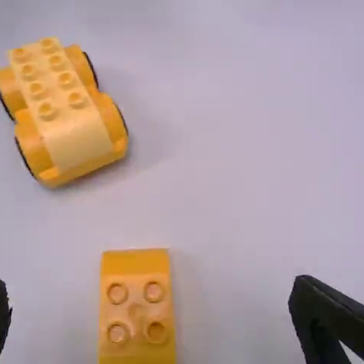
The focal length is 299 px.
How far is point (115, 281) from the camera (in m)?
0.128
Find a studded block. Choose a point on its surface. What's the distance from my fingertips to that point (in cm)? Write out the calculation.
Where the fingertips would meet: at (150, 294), depth ≈ 9.5 cm
Studded block: at (136, 307), depth ≈ 12.3 cm
Ahead = object depth − fingertip depth = 12.3 − 9.5 = 2.8 cm
Right of the fingertips ≈ -0.6 cm
Down from the fingertips ≈ 1.6 cm
Distance = √(ahead² + right² + down²) = √(2.8² + (-0.6)² + 1.6²) = 3.3 cm
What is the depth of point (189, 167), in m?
0.183
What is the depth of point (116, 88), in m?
0.215
